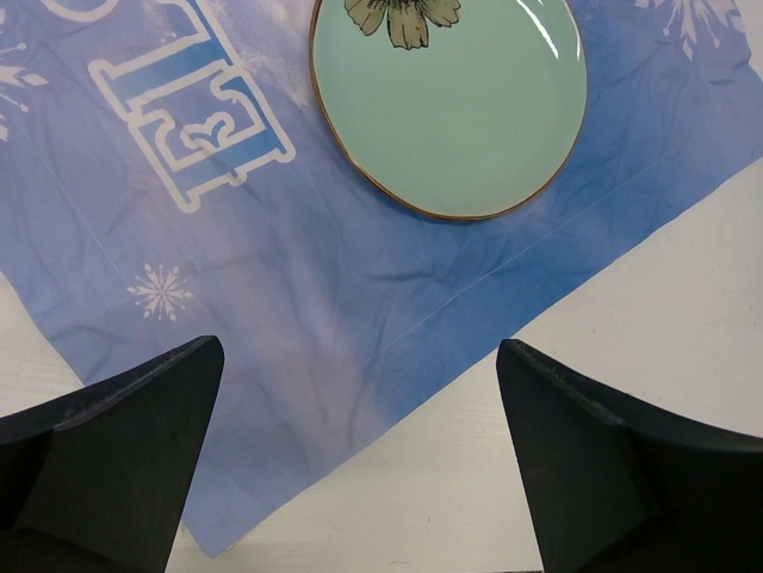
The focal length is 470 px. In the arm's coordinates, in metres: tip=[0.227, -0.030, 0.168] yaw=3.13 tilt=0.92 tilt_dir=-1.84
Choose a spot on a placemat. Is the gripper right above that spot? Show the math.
Placemat: pixel (299, 299)
Spot straight below the gripper: (291, 320)
Error right in the picture ≈ 0.005 m
Error up in the picture ≈ 0.013 m
Picture right, in the arm's axes = (cos(yaw), sin(yaw)) = (cos(3.13), sin(3.13)) = (-1.000, 0.012)
Picture up, in the arm's axes = (-sin(yaw), cos(yaw)) = (-0.012, -1.000)
Move = error right * picture right + error up * picture up = 0.005 * (-1.000, 0.012) + 0.013 * (-0.012, -1.000) = (-0.005, -0.013) m
New position = tip + move = (0.227, -0.030) + (-0.005, -0.013) = (0.222, -0.043) m
Length of the move = sqrt((-0.005)^2 + (-0.013)^2) = 0.014 m
Lined up (within 0.02 m)? 0.014 < 0.02, so yes
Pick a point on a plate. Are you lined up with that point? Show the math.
Plate: pixel (453, 108)
Spot straight below the gripper: (291, 320)
Error right in the picture ≈ 0.107 m
Error up in the picture ≈ 0.144 m
Picture right, in the arm's axes = (cos(yaw), sin(yaw)) = (cos(3.13), sin(3.13)) = (-1.000, 0.012)
Picture up, in the arm's axes = (-sin(yaw), cos(yaw)) = (-0.012, -1.000)
Move = error right * picture right + error up * picture up = 0.107 * (-1.000, 0.012) + 0.144 * (-0.012, -1.000) = (-0.109, -0.143) m
New position = tip + move = (0.227, -0.030) + (-0.109, -0.143) = (0.118, -0.173) m
Length of the move = sqrt((-0.109)^2 + (-0.143)^2) = 0.180 m
Lined up (within 0.02 m)? 0.180 >= 0.02, so no
